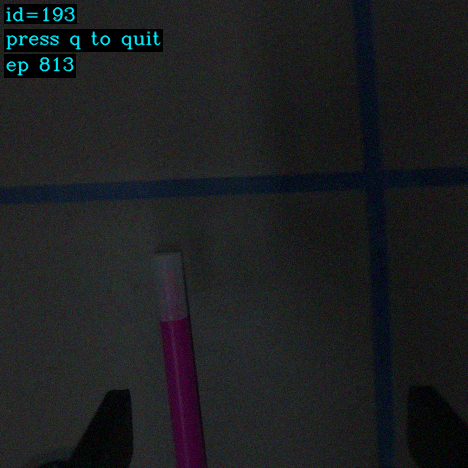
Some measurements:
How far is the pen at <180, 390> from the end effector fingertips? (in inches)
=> 3.5 inches
